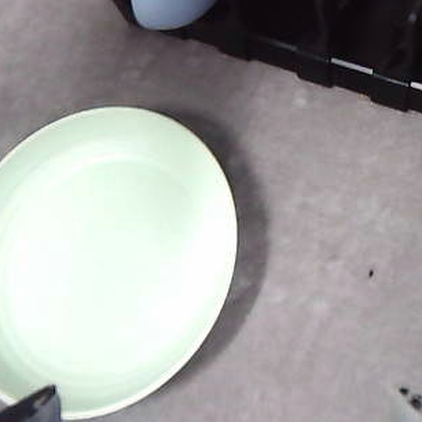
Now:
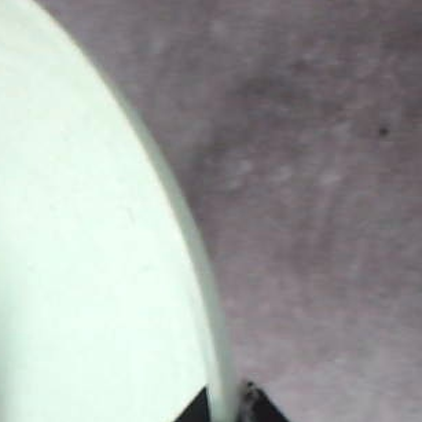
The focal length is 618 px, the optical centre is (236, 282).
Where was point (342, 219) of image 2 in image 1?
[326, 343]
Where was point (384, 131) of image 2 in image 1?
[370, 273]
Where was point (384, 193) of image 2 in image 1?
[365, 325]
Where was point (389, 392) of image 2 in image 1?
out of view
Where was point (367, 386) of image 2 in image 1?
out of view
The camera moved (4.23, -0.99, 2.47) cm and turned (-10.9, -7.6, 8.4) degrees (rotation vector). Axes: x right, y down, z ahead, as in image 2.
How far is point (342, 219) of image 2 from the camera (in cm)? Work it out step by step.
Match in image 1: (326, 343)
Lens distortion: small
Without the rotation = (326, 343) rotated by (10.9, 7.6, -8.4) degrees = (412, 205)
Disparity in x = 412 - 342 = 70 px
Pixels from centre = 412 - 236 = 176 px
Depth = (focal length × move right - pixels from centre × move ahead) / disparity = (618 × 4.23 - 176 × 2.47) / 70 = (2614.14 - 434.72) / 70 = 2179.42 / 70 = 31.1 cm
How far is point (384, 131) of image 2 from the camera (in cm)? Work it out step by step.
Match in image 1: (370, 273)
Lens distortion: small
Without the rotation = (370, 273) rotated by (10.9, 7.6, -8.4) degrees = (451, 124)
Disparity in x = 451 - 384 = 67 px
Pixels from centre = 451 - 236 = 215 px
Depth = (focal length × move right - pixels from centre × move ahead) / disparity = (618 × 4.23 - 215 × 2.47) / 67 = (2614.14 - 531.05) / 67 = 2083.09 / 67 = 31.1 cm
